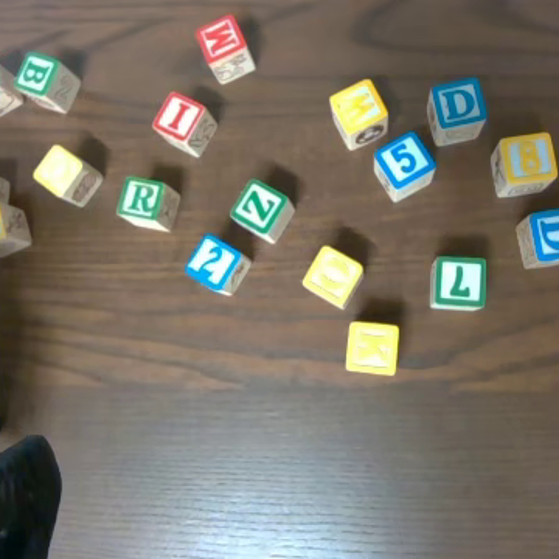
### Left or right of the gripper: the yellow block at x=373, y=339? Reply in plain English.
From the hand's current position, the yellow block at x=373, y=339 is to the right.

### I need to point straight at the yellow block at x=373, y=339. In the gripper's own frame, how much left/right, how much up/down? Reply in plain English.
The alignment correction needed for the yellow block at x=373, y=339 in the end effector's frame is 47 mm right and 93 mm down.

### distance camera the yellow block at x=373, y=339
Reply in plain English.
The distance between the lens and the yellow block at x=373, y=339 is 311 mm.

